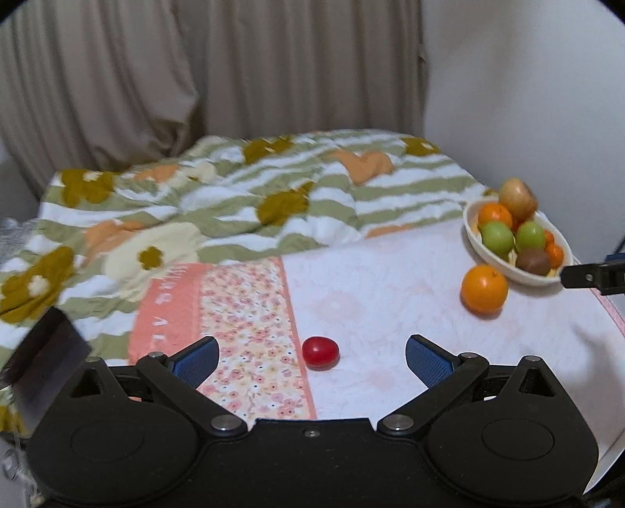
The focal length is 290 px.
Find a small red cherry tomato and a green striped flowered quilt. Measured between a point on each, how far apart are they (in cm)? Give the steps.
Small red cherry tomato: at (320, 351), depth ≈ 26.4 cm
Green striped flowered quilt: at (234, 203), depth ≈ 80.2 cm
Offset in the image plane ≈ 35.7 cm
Depth offset = 80.2 − 26.4 = 53.8 cm
Straight-line distance = √(offset in the image plane² + depth offset²) = √(35.7² + 53.8²) = 64.6 cm
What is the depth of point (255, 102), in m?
1.205
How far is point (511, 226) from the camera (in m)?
0.374
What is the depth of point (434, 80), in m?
1.082
